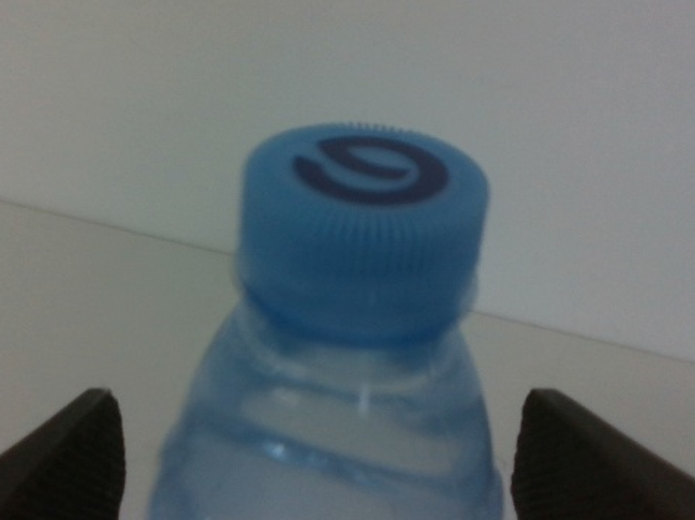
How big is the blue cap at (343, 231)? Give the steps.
Actual size ~ 12.5 cm
Endpoints: (242, 219), (478, 249)
Size in the image = sqrt((478 - 242)**2 + (249 - 219)**2) = 238 px
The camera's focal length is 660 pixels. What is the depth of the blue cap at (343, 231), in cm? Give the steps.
Depth = focal length * actual size / size in the image = 660 * 12.5 / 238 = 34.7 cm
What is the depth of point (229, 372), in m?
0.297
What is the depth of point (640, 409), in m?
0.290
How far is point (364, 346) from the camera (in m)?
0.319
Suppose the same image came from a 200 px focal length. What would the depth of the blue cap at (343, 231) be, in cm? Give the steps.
Depth = focal length * actual size / size in the image = 200 * 12.5 / 238 = 10.5 cm
